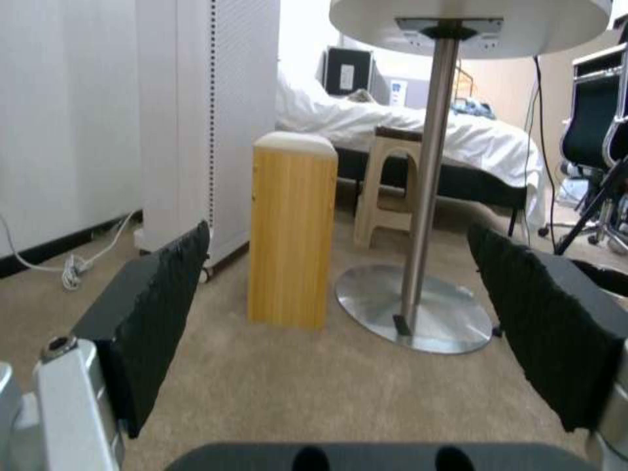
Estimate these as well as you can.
The camera sees point <408, 280> at a depth of 1.109m.
Judging by eye, point <4, 50> is 0.935m from the camera.
The distance between the lens and point <470, 153> is 1.900m.
Relative to the camera, point <53, 117> sits at a depth of 1.084m.
In the real scene, point <408, 280> and point <199, 104> are separated by 0.822m, point to point.
